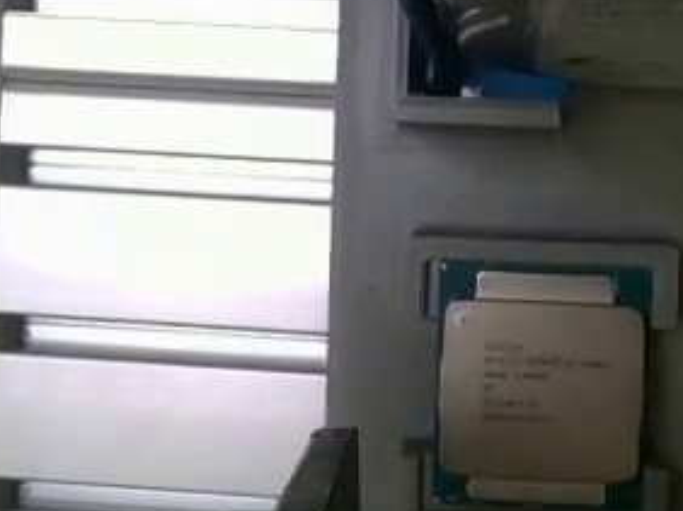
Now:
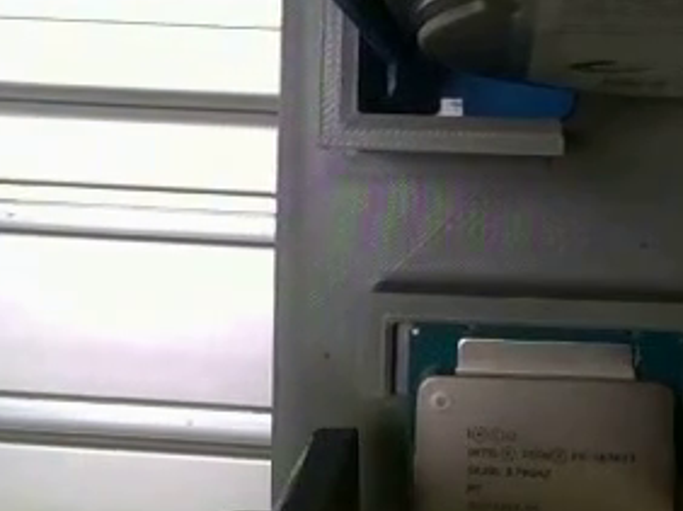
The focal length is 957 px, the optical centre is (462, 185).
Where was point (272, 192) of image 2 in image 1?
[329, 160]
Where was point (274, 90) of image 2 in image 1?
[331, 79]
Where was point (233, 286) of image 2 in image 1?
[297, 237]
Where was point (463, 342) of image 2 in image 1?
[481, 275]
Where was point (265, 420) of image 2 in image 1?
[322, 342]
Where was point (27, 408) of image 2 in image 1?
[128, 334]
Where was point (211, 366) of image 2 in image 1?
[280, 300]
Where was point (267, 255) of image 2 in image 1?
[325, 211]
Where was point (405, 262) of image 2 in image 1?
[436, 213]
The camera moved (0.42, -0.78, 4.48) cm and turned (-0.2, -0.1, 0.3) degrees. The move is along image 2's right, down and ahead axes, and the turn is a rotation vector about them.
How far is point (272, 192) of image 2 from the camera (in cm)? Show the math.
Match in image 1: (329, 160)
Lens distortion: small
Without the rotation = (329, 160) rotated by (0.2, 0.1, -0.3) degrees = (331, 157)
Parallax in x = 331 - 272 = 59 px
Pixels from centre = 331 - 462 = -131 px
Depth = (focal length * move right - pixels from centre * move ahead) / parallax = (957 * 0.42 - (-131) * 4.48) / 59 = (401.94 - (-586.88)) / 59 = 988.82 / 59 = 16.8 cm
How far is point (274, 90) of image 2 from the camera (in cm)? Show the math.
Match in image 1: (331, 79)
Lens distortion: small
Without the rotation = (331, 79) rotated by (0.2, 0.1, -0.3) degrees = (332, 76)
Parallax in x = 332 - 274 = 58 px
Pixels from centre = 332 - 462 = -130 px
Depth = (focal length * move right - pixels from centre * move ahead) / parallax = (957 * 0.42 - (-130) * 4.48) / 58 = (401.94 - (-582.4)) / 58 = 984.34 / 58 = 17.0 cm
